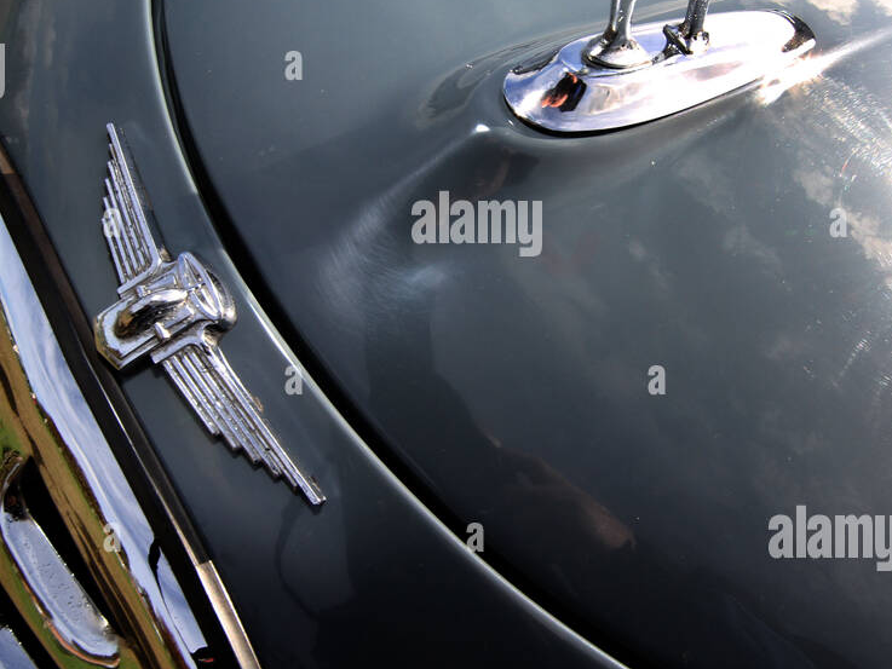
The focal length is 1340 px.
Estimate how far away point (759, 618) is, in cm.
69.7
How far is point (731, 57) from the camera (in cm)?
84.3
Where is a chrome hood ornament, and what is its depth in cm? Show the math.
Location: (179, 326)
Endpoints: (108, 125), (309, 502)
Size in pixels = √((309 - 108)² + (502 - 125)²) = 427 px
True size ≈ 23.6 cm
Depth = focal length × true size / size in pixels = 1340 × 23.6 / 427 = 74.1 cm
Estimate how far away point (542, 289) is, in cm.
75.3
